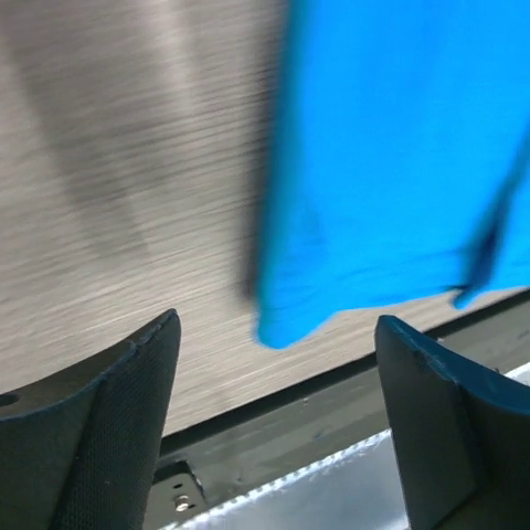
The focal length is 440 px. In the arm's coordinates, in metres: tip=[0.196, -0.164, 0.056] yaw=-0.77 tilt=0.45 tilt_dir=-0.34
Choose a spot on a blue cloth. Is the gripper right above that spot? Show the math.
Blue cloth: at (455, 135)
Spot straight below the gripper: (238, 248)
Gap right in the image ~ 0.100 m
Gap up in the image ~ 0.035 m
Image right, in the arm's axes = (cos(yaw), sin(yaw)) = (cos(-0.77), sin(-0.77)) = (0.718, -0.696)
Image up, in the arm's axes = (-sin(yaw), cos(yaw)) = (0.696, 0.718)
Move = gap right * image right + gap up * image up = 0.100 * (0.718, -0.696) + 0.035 * (0.696, 0.718) = (0.096, -0.044) m
Goal = tip + move = (0.196, -0.164) + (0.096, -0.044) = (0.292, -0.208) m
Distance to move = sqrt(0.096**2 + (-0.044)**2) = 0.106 m
Lined up (within 0.02 m)? 0.106 >= 0.02, so no
